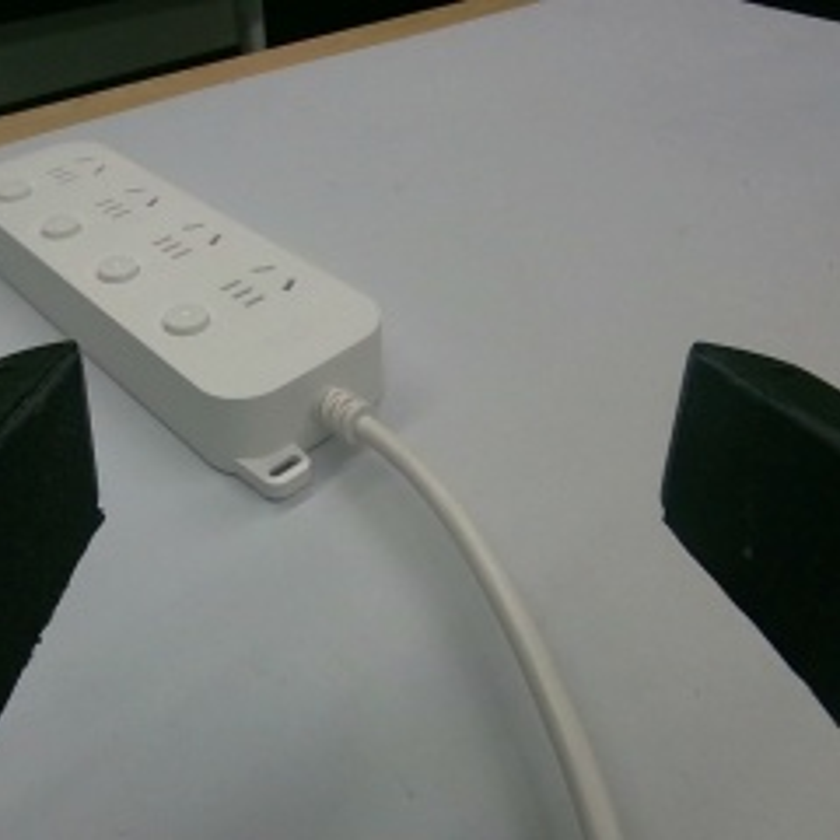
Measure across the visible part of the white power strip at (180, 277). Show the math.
Physical size ≈ 7.4 cm
Opposite edges: (103, 366), (232, 219)
Apparent size = √((232 - 103)² + (366 - 219)²) = 196 px
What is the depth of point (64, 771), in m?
0.170
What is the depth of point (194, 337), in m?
0.237
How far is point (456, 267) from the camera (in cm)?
32.0
